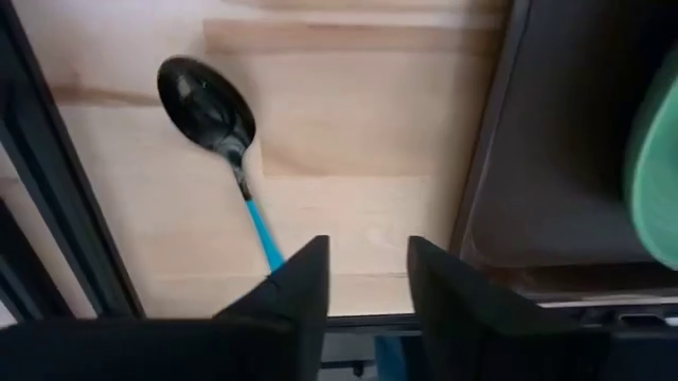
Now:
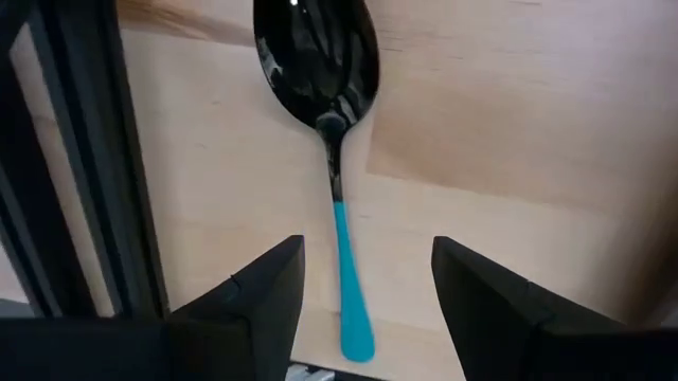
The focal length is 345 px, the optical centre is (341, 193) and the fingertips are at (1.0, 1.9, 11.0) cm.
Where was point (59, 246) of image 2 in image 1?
[36, 273]
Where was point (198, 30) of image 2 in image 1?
[117, 100]
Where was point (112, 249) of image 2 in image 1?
[86, 266]
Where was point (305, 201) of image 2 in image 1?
[225, 203]
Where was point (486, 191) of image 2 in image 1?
[348, 174]
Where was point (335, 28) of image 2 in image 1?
[215, 98]
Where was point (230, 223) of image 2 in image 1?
[174, 229]
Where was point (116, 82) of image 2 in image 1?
[62, 144]
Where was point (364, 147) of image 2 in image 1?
[258, 159]
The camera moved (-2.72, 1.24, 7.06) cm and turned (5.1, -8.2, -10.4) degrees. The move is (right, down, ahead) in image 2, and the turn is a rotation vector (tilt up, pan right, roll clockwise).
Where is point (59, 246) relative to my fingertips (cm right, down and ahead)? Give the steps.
Match in image 1: (36, 273)
Lens distortion: small
Corrected for the turn = (36, 273) rotated by (-5.1, 8.2, 10.4) degrees = (100, 248)
Disparity in x = 100 − 59 = 41 px
Pixels from centre = 100 − 341 = -241 px
Depth = (focal length × move right − pixels from centre × move ahead) / disparity = (345 × (-2.72) − (-241) × 7.06) / 41 = (-938.4 − (-1701.46)) / 41 = 763.06 / 41 = 18.6 cm
Right of the camera ≈ -15.4 cm
Down from the camera ≈ 2.9 cm
Offset = (right, down, depth) − fingertips = (-15.4, 2.9, 18.6) − (1.0, 1.9, 11.0) = (-16.4, 1.0, 7.6) cm
Between the fingers? no
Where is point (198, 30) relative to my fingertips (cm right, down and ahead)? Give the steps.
Match in image 1: (117, 100)
Lens distortion: small
Corrected for the turn = (117, 100) rotated by (-5.1, 8.2, 10.4) degrees = (201, 107)
Disparity in y = 107 − 30 = 77 px
Pixels from centre = 107 − 193 = -86 px
Depth = (focal length × move down − pixels from centre × move ahead) / disparity = (345 × 1.24 − (-86) × 7.06) / 77 = (427.8 − (-607.16)) / 77 = 1034.96 / 77 = 13.4 cm
Right of the camera ≈ -5.7 cm
Down from the camera ≈ -6.5 cm
Offset = (right, down, depth) − fingertips = (-5.7, -6.5, 13.4) − (1.0, 1.9, 11.0) = (-6.7, -8.4, 2.4) cm
Between the fingers? no
